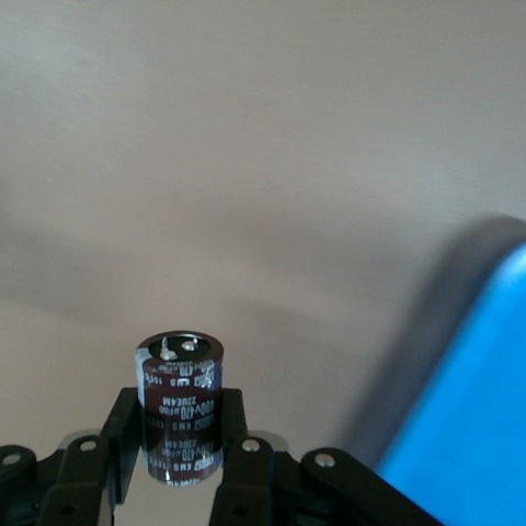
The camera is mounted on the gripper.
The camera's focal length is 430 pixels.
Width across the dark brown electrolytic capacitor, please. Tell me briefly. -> I'd put it at 2.7 cm.
